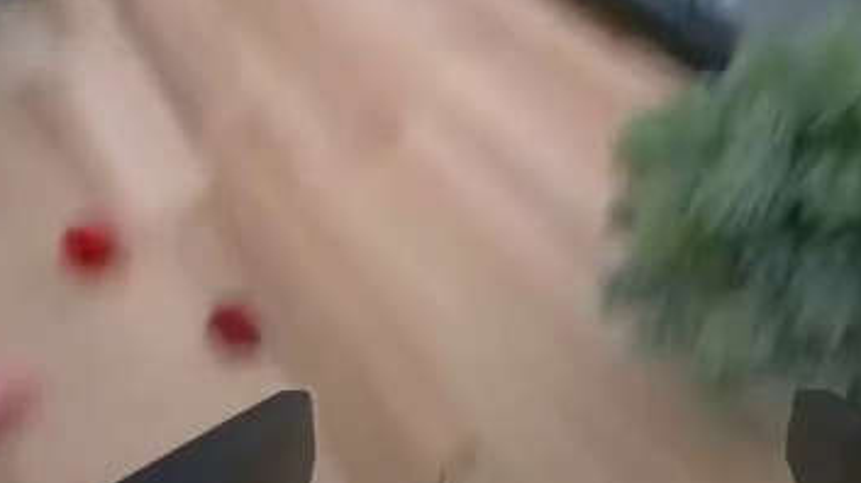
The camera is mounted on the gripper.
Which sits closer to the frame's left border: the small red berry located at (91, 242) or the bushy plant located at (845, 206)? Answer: The small red berry.
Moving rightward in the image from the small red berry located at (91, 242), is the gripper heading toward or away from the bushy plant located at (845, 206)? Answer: Toward.
